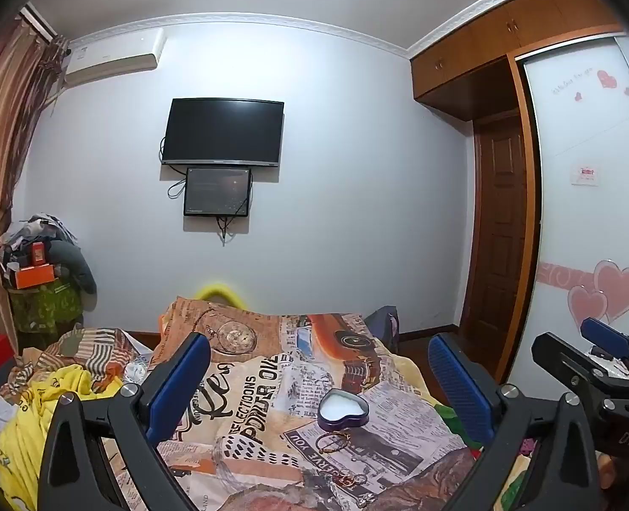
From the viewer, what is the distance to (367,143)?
1717 mm

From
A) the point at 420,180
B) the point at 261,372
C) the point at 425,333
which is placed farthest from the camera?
the point at 425,333

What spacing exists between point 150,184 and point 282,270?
1023 mm

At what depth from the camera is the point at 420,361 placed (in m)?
1.73

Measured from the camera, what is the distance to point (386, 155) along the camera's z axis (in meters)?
1.77

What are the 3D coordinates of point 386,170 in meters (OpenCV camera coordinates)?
(0.517, -0.618, 1.785)

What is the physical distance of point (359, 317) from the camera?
3.487ft

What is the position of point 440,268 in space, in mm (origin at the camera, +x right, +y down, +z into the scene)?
(1077, 103, 2056)

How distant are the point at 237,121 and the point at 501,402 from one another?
5.485 ft

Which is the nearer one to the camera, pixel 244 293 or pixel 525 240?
pixel 525 240

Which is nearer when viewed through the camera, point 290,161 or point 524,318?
point 524,318

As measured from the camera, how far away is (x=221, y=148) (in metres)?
1.39

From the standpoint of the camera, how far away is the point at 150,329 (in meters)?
1.45

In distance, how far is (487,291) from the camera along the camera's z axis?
1840 millimetres

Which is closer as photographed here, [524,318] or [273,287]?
[524,318]

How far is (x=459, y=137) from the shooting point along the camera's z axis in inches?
77.14

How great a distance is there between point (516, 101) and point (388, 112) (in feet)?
3.48

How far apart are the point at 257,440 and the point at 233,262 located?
132.2cm

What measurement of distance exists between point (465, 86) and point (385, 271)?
5.073 ft

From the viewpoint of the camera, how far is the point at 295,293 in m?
1.71

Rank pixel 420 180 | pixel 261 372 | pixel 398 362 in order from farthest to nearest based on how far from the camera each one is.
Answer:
pixel 420 180 → pixel 398 362 → pixel 261 372

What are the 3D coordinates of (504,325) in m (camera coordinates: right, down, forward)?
(1.515, 0.548, 1.622)

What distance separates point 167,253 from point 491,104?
2.60 m
